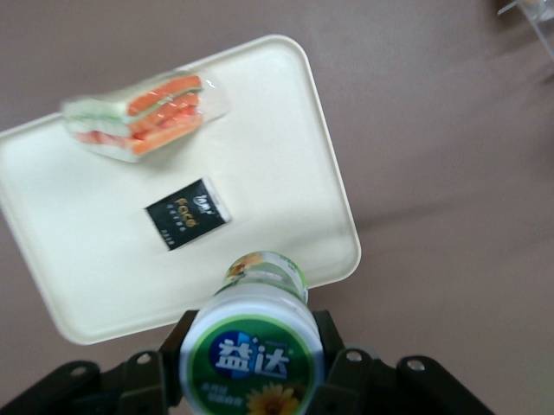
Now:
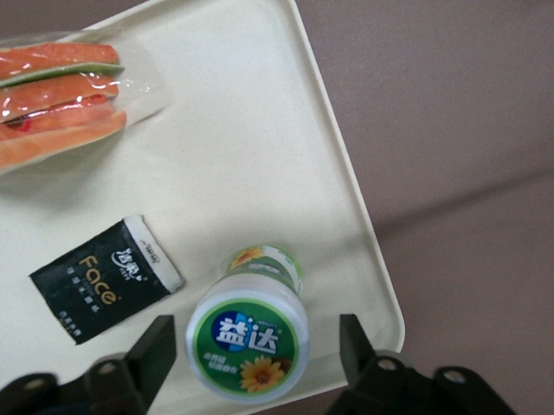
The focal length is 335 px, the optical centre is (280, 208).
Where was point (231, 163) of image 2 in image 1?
[264, 149]
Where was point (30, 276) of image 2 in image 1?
[146, 208]
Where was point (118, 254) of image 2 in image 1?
[197, 198]
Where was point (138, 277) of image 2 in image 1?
[209, 212]
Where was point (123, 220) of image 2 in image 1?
[201, 179]
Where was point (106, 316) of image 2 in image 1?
[188, 234]
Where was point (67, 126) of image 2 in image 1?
[179, 125]
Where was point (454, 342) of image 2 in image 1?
[391, 265]
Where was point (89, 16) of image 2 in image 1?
[184, 56]
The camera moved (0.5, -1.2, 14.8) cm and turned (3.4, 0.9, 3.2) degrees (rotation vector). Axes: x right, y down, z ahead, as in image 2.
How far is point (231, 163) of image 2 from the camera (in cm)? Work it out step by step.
In image 1: (264, 149)
Lens distortion: small
Corrected for the turn = (264, 149) rotated by (-3.4, -0.9, -3.2) degrees = (256, 170)
Parallax in x = 256 - 231 = 25 px
Pixels from centre = 256 - 280 = -24 px
Depth = (focal length * move right - pixels from centre * move ahead) / parallax = (335 * 0.5 - (-24) * 14.8) / 25 = (167.5 - (-355.2)) / 25 = 522.7 / 25 = 20.9 cm
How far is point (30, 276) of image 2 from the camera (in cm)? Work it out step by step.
In image 1: (146, 208)
Lens distortion: small
Corrected for the turn = (146, 208) rotated by (-3.4, -0.9, -3.2) degrees = (140, 236)
Parallax in x = 140 - 30 = 110 px
Pixels from centre = 140 - 280 = -140 px
Depth = (focal length * move right - pixels from centre * move ahead) / parallax = (335 * 0.5 - (-140) * 14.8) / 110 = (167.5 - (-2072)) / 110 = 2239.5 / 110 = 20.4 cm
